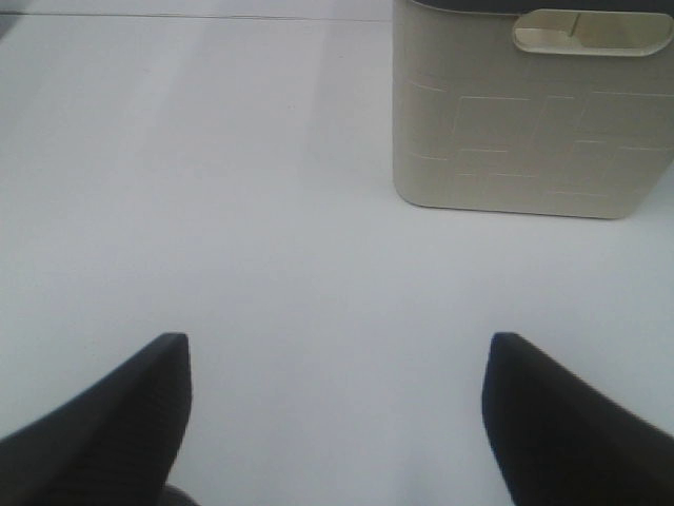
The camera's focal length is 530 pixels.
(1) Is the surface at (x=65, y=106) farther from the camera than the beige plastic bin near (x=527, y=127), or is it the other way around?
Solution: The surface at (x=65, y=106).
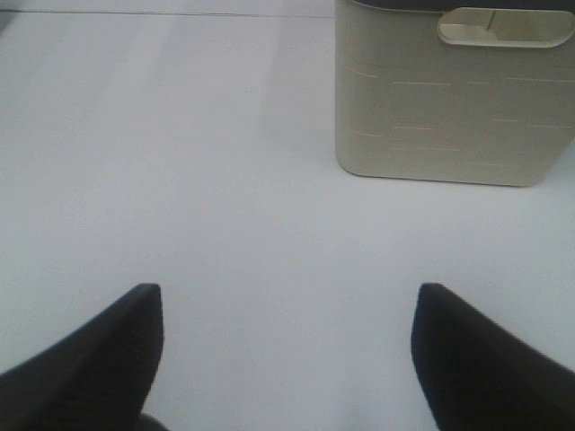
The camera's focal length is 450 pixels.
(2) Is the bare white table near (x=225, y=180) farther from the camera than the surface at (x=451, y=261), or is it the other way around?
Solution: The bare white table near (x=225, y=180).
